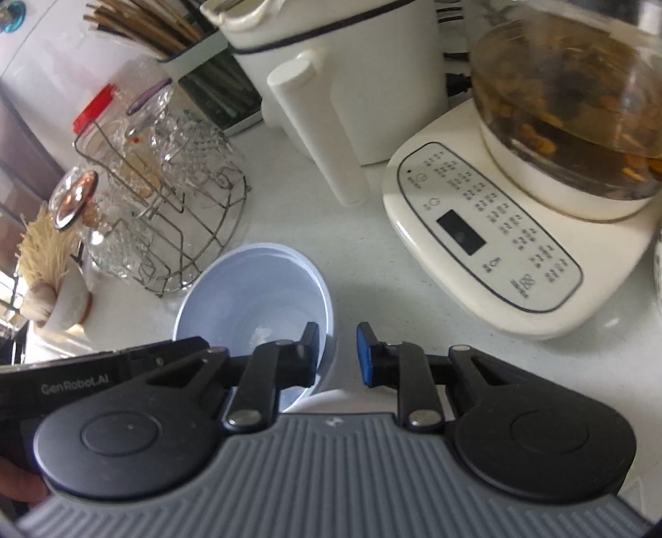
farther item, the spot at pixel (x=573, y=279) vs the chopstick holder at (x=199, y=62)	The chopstick holder at (x=199, y=62).
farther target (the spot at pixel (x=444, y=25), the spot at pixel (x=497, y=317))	The spot at pixel (x=444, y=25).
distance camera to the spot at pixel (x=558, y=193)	136 mm.
